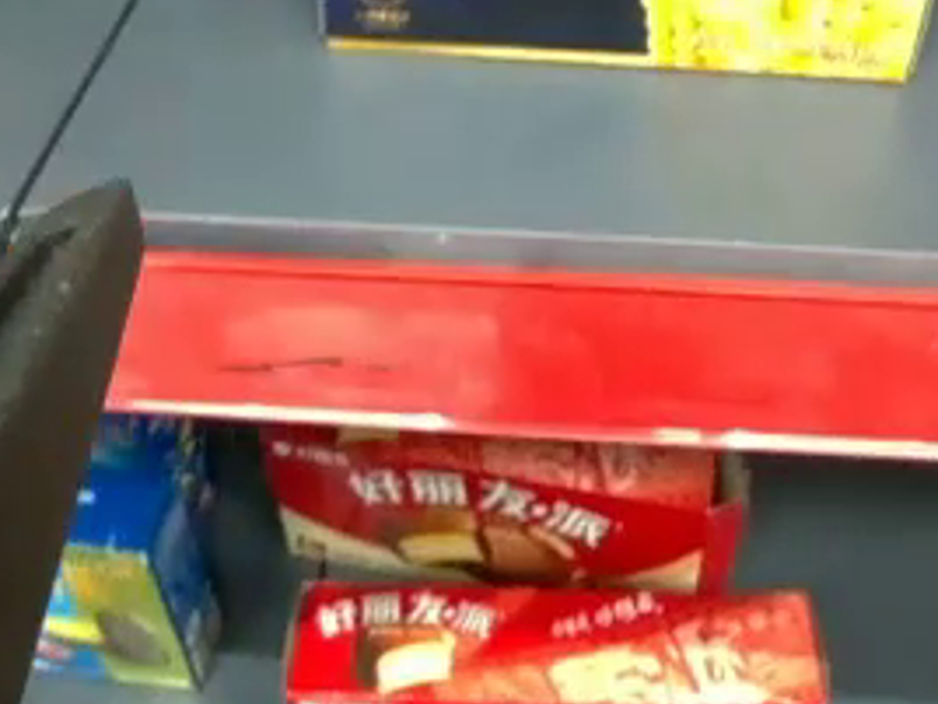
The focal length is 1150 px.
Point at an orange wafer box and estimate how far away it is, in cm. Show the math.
Location: (477, 695)
Edge pixels: (288, 691), (823, 703)
Apparent span = √((823 − 288)² + (703 − 691)²) = 535 px
Physical span ≈ 23.8 cm
Distance = focal length × physical span ÷ apparent span = 1150 × 23.8 ÷ 535 = 51.2 cm
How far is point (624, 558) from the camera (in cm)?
60.7
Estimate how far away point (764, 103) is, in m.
0.31
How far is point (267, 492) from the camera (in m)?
0.70
